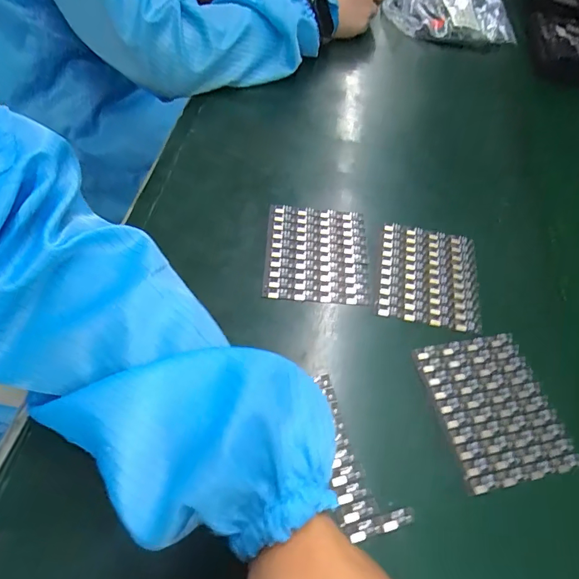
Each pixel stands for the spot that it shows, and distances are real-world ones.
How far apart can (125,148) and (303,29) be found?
34.7 centimetres

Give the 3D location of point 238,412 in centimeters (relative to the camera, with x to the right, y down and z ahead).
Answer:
(-2.3, 5.4, 18.9)

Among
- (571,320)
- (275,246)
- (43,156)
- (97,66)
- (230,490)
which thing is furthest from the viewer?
(571,320)

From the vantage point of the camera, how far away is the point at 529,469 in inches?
10.37

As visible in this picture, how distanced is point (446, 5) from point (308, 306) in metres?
0.64

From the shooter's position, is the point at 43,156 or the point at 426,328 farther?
the point at 426,328

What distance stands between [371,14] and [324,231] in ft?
1.41

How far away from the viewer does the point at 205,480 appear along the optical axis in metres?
0.17

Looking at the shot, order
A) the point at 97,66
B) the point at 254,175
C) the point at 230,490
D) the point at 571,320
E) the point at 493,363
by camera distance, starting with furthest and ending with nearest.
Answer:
1. the point at 571,320
2. the point at 97,66
3. the point at 254,175
4. the point at 493,363
5. the point at 230,490

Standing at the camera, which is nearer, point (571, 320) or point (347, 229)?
point (347, 229)

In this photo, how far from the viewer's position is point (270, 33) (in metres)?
0.48

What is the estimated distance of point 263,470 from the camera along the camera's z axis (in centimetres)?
18.2

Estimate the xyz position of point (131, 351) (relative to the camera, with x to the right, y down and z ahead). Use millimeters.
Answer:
(-79, 31, 216)

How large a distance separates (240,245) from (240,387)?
18.2 centimetres

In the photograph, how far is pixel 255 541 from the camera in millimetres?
177

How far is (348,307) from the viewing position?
327mm

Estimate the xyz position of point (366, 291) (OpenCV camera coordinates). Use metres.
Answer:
(0.060, 0.002, 0.335)

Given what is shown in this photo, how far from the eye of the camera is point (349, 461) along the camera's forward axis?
0.845 ft

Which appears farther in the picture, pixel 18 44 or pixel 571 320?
pixel 571 320

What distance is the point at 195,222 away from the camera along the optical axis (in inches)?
14.79

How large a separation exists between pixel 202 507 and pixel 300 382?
8.4 centimetres

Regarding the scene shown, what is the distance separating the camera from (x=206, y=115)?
1.581ft
